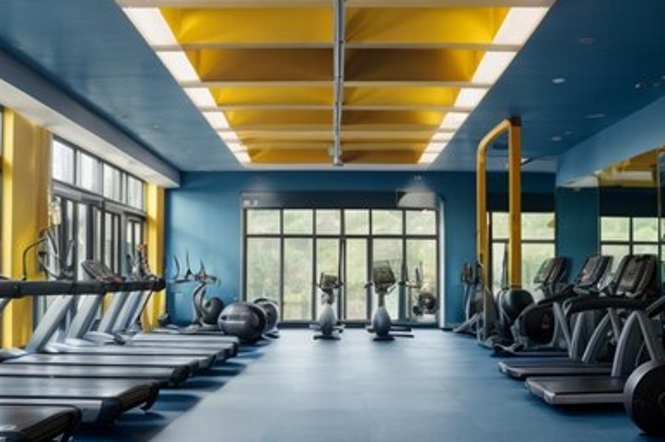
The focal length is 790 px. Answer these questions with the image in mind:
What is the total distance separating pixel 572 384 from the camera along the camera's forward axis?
6.37 meters

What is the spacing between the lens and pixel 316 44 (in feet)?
22.8

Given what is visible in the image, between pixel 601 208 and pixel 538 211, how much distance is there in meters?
3.45

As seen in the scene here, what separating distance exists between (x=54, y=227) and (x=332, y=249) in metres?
7.26

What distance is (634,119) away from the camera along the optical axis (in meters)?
9.97

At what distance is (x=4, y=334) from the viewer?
8865mm

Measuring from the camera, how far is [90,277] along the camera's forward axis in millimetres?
8359

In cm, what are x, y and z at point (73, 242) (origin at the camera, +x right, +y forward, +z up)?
(-374, 1135, -31)

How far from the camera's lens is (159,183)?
15.2 metres

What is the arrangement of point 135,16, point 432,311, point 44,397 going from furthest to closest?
point 432,311, point 135,16, point 44,397

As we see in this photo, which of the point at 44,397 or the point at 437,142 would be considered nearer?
the point at 44,397

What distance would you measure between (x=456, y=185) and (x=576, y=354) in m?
7.30

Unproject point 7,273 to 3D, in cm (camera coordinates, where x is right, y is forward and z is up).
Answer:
(-369, 894, -60)

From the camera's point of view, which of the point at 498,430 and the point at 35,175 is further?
the point at 35,175

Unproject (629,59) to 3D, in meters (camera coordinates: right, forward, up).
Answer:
(2.81, 7.43, 1.53)

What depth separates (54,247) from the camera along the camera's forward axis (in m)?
7.98

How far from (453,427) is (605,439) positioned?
982 millimetres

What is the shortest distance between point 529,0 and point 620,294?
2440 millimetres

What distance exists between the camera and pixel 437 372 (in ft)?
27.4

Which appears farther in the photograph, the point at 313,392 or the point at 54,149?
the point at 54,149

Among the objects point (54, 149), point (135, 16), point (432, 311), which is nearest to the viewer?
point (135, 16)

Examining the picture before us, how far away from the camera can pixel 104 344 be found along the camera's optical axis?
9.19 metres

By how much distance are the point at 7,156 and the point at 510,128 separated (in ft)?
20.3
